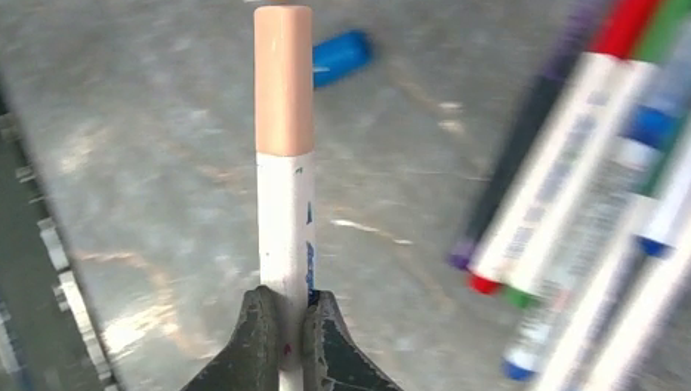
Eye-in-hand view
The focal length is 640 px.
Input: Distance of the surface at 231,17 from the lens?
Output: about 29.7 cm
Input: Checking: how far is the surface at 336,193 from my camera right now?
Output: about 27.3 cm
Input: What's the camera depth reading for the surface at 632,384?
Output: about 22.5 cm
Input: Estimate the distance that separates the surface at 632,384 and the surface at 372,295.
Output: about 10.0 cm
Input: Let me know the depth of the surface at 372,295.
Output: about 26.5 cm
